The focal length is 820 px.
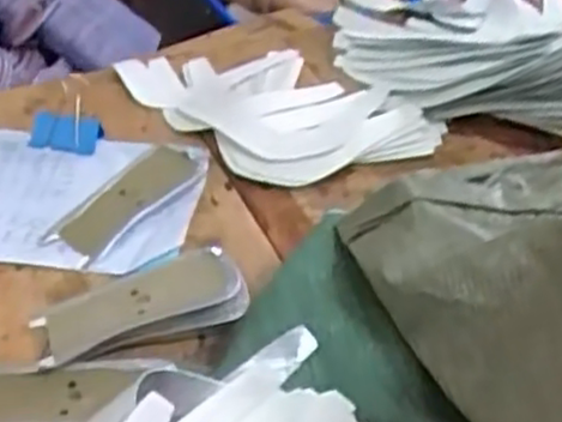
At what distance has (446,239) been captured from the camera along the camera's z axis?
0.423 m

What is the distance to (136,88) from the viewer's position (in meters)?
0.694

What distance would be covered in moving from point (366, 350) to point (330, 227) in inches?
3.42

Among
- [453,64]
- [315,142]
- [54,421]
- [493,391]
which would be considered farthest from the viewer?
[453,64]

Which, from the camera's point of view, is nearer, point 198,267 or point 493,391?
point 493,391

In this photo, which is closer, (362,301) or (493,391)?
(493,391)

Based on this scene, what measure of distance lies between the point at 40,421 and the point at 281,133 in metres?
0.286

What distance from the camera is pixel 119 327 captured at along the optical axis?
44.3 cm

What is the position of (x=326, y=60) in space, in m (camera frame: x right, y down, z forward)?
(0.040, -0.132, 0.725)

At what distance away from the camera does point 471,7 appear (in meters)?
0.813

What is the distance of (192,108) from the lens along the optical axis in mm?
662

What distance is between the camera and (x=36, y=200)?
0.568m

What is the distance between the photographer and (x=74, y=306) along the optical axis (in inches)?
18.50

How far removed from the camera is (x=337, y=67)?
0.712 metres

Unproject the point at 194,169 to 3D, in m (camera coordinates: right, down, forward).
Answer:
(-0.060, -0.029, 0.567)

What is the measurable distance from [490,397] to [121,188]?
0.968 feet

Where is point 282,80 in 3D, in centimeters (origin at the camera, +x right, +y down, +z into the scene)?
(0.1, -10.7, 67.7)

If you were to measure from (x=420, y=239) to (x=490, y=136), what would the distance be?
0.799 feet

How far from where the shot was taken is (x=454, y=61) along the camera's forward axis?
27.06 inches

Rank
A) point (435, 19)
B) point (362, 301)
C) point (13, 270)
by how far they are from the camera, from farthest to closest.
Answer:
point (435, 19) → point (13, 270) → point (362, 301)

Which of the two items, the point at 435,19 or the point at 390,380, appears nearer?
the point at 390,380

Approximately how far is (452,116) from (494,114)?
32mm

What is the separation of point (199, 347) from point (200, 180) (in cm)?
13.7
